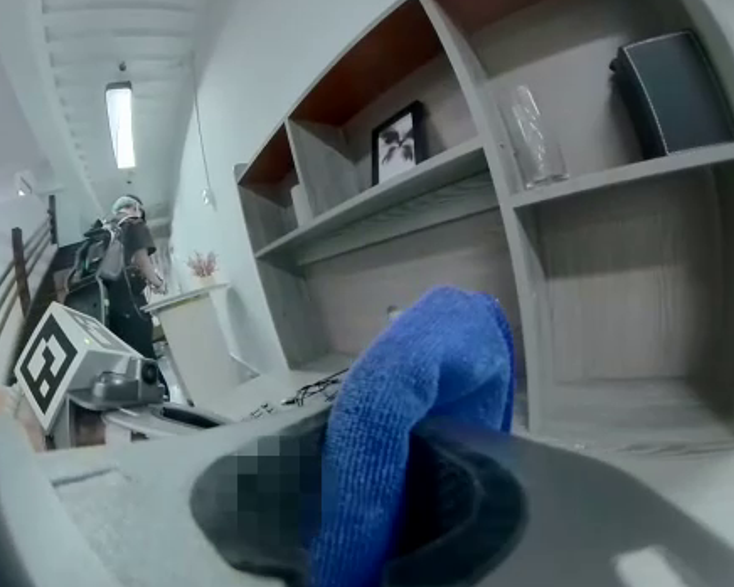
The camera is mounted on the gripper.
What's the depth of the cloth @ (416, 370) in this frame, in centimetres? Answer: Estimated at 8.2cm.
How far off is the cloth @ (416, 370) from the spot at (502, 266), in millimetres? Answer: 348mm
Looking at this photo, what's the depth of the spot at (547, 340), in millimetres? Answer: About 301mm from the camera.
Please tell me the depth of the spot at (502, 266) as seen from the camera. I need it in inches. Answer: Around 14.3in.
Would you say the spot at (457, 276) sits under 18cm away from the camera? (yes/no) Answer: no
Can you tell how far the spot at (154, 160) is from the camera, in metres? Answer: It's roughly 2.302m from the lens.
